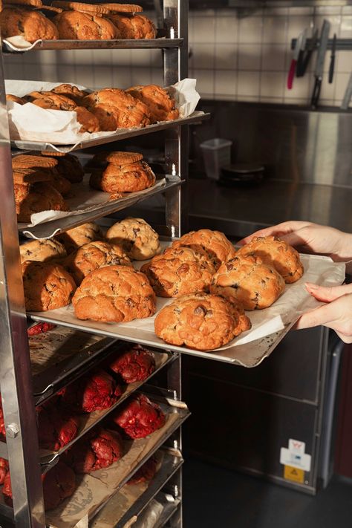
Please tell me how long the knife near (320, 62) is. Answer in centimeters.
Roughly 33.6 centimeters.
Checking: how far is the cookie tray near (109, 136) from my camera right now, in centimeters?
Roughly 169.6 centimeters.
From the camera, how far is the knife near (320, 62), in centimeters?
Roughly 354.1 centimeters.
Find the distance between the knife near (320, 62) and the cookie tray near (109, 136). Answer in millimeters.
Roughly 2033 millimeters.
